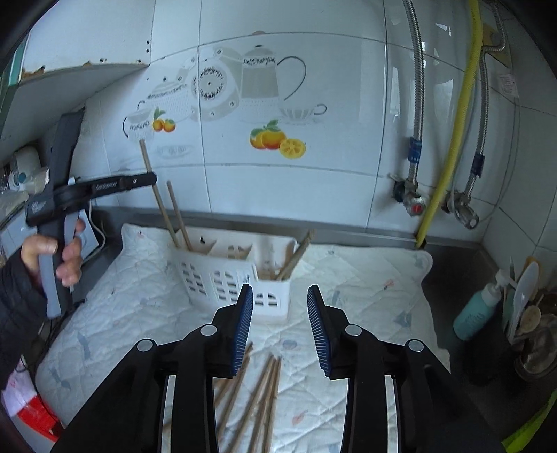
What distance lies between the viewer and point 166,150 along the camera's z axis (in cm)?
39.0

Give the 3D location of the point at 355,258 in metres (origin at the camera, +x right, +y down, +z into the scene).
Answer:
(0.154, 0.042, 0.403)

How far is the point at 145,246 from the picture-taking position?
49.9cm

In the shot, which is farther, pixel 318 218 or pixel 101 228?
pixel 101 228

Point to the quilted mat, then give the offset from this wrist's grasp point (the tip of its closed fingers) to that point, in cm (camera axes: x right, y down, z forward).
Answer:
(366,279), offset (18.5, 5.3, 29.0)

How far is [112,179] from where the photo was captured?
6.30 inches

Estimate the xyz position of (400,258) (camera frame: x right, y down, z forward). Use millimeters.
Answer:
(247, 43, 382)

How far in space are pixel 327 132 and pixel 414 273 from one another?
0.34m

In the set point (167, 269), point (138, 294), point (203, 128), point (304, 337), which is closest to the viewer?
point (304, 337)

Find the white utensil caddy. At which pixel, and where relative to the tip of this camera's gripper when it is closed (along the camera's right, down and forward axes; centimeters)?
[237, 272], offset (-5.7, 1.2, 16.1)

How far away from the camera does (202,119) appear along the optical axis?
1.125ft

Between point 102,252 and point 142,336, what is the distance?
40.7 cm

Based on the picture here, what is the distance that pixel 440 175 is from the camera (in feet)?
1.00

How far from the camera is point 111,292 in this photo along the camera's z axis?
1.248 ft

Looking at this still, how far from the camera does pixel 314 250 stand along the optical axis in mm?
414

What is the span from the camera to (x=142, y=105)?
1.093ft

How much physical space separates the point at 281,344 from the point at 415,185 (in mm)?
346

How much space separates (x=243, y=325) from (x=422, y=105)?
0.36 metres

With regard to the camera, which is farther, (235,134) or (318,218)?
(318,218)
